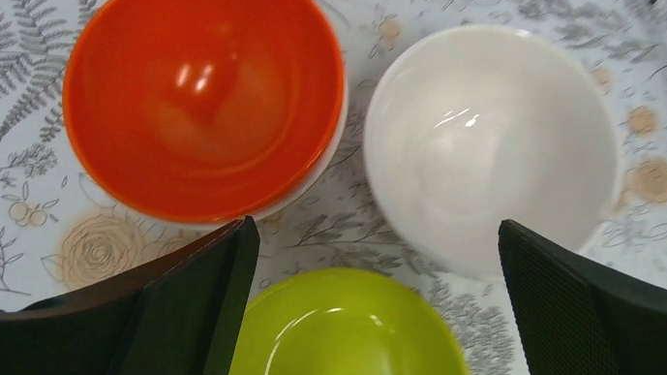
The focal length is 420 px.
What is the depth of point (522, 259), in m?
0.124
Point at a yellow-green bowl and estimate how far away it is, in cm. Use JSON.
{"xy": [344, 339], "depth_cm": 20.6}
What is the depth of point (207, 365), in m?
0.107
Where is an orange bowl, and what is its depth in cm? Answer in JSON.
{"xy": [203, 84], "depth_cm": 20.3}
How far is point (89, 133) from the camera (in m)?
0.165
